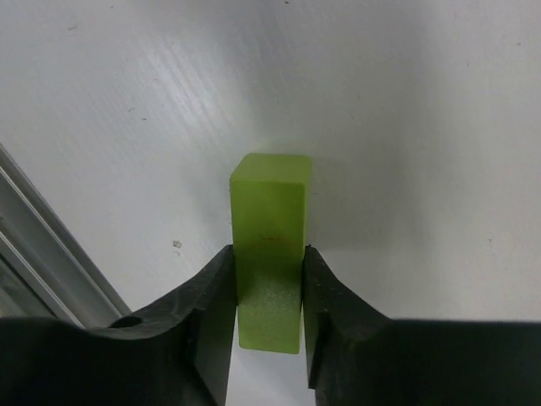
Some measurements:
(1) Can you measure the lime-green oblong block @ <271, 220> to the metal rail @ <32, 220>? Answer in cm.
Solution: 12.5
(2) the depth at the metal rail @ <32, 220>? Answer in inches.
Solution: 6.9
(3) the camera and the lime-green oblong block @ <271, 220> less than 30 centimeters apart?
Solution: Yes.
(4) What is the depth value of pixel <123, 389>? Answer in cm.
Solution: 5.1
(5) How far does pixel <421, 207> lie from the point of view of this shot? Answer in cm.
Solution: 13.6
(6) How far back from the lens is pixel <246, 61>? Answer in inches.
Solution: 4.9
